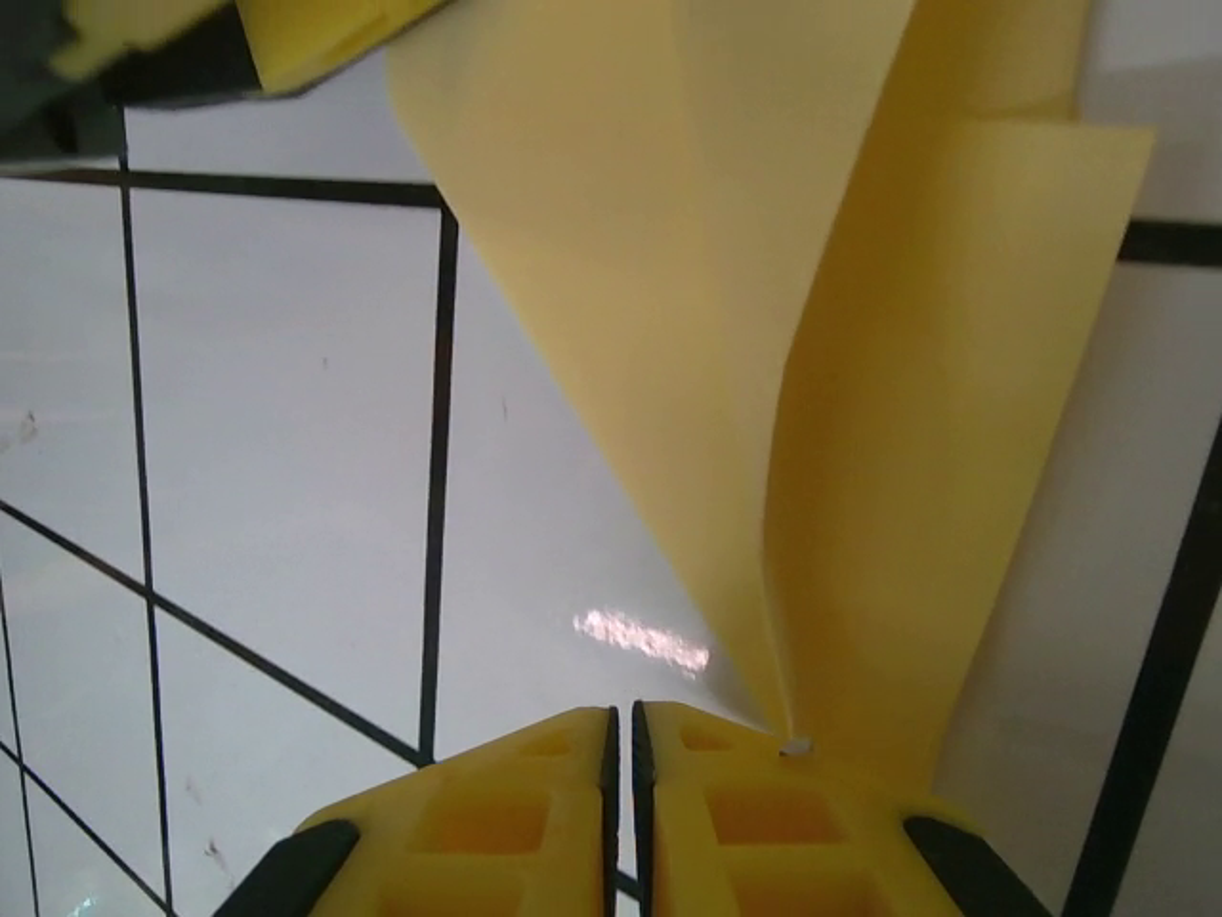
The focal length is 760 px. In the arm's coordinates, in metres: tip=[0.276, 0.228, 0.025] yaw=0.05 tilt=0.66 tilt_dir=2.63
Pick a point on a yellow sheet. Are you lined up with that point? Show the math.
Yellow sheet: at (812, 209)
Going straight down, the gripper lands at: (685, 699)
Gap right in the picture: about 0.018 m
Gap up in the picture: about 0.063 m
Picture right, in the arm's axes = (cos(yaw), sin(yaw)) = (cos(0.05), sin(0.05)) = (0.999, 0.050)
Picture up, in the arm's axes = (-sin(yaw), cos(yaw)) = (-0.050, 0.999)
Move = gap right * picture right + gap up * picture up = 0.018 * (0.999, 0.050) + 0.063 * (-0.050, 0.999) = (0.015, 0.064) m
Target = tip + move = (0.276, 0.228) + (0.015, 0.064) = (0.291, 0.292) m
Distance to move = sqrt(0.015^2 + 0.064^2) = 0.066 m
Lined up (within 0.02 m)? 0.066 >= 0.02, so no
